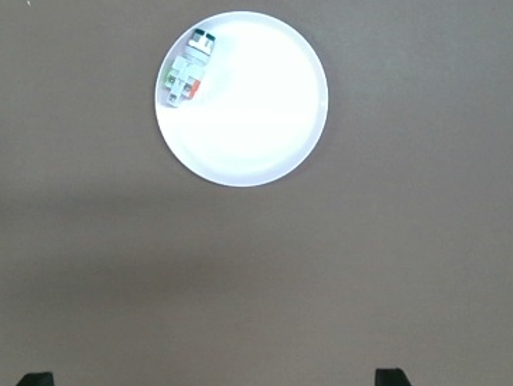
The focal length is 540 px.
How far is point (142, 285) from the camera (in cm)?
62.1
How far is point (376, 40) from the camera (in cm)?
58.3
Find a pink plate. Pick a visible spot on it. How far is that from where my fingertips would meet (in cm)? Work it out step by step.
Where the fingertips would meet: at (215, 381), depth ≈ 16.4 cm
Pink plate: at (262, 134), depth ≈ 59.4 cm
Forward = object depth − fingertip depth = 59.4 − 16.4 = 43.0 cm
Right of the fingertips ≈ 2.3 cm
Down from the fingertips ≈ -11.3 cm
Straight-line distance = √(forward² + right² + down²) = √(43.0² + 2.3² + (-11.3)²) = 44.5 cm
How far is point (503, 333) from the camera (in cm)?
62.5
